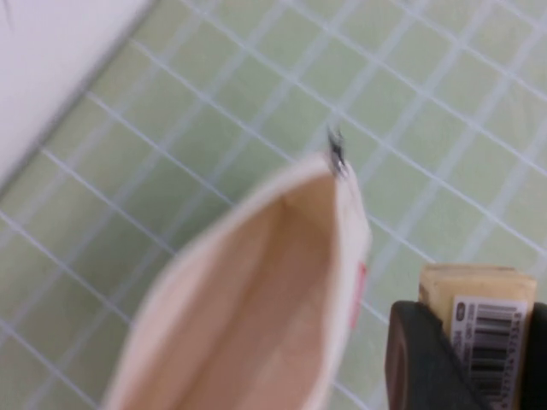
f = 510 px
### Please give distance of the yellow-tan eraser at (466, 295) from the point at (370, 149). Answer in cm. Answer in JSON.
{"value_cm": 26.7}

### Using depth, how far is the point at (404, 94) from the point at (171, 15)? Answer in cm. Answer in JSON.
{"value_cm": 18.6}

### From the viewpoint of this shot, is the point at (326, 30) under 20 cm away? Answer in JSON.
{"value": false}

